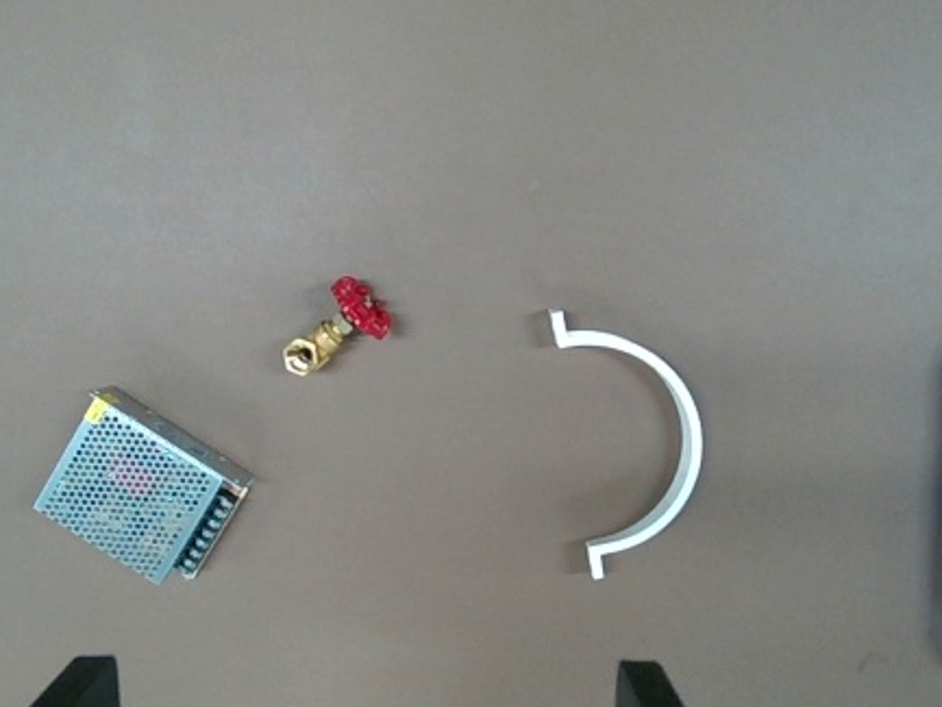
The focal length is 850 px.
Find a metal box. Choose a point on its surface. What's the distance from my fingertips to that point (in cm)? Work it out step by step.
Where the fingertips would meet: pixel (367, 706), depth ≈ 16.4 cm
Metal box: pixel (135, 486), depth ≈ 61.4 cm
Ahead = object depth - fingertip depth = 61.4 - 16.4 = 45.0 cm
Right of the fingertips ≈ -19.7 cm
Down from the fingertips ≈ 1.0 cm
Straight-line distance = sqrt(ahead^2 + right^2 + down^2) = sqrt(45.0^2 + (-19.7)^2 + 1.0^2) = 49.1 cm
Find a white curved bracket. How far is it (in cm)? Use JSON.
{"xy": [571, 340], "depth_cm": 59.2}
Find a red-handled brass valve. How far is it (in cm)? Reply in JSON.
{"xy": [362, 314], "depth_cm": 57.6}
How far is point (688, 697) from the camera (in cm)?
65.0
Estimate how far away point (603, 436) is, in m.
0.623
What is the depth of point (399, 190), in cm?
60.4
